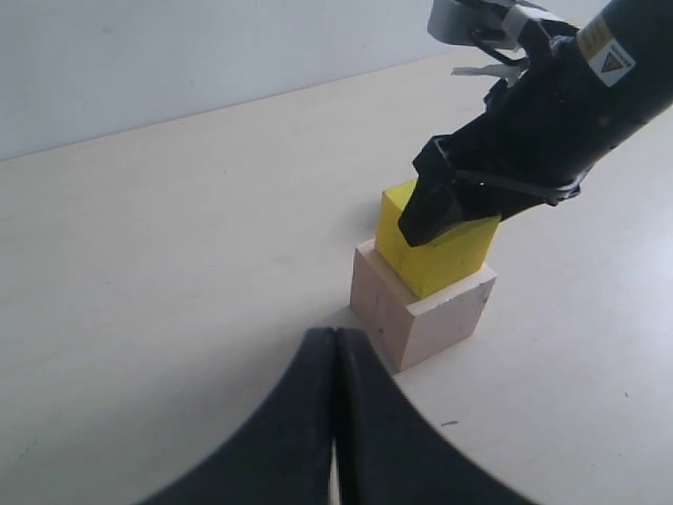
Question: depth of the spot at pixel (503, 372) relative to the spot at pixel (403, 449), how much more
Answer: About 0.358 m.

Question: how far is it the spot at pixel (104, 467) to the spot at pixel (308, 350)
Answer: About 0.332 m.

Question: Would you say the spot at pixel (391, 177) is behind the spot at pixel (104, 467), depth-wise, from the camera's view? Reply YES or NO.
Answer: YES.

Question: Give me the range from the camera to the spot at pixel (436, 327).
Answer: About 0.402 m.

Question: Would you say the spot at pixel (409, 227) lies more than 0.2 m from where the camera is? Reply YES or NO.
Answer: YES.

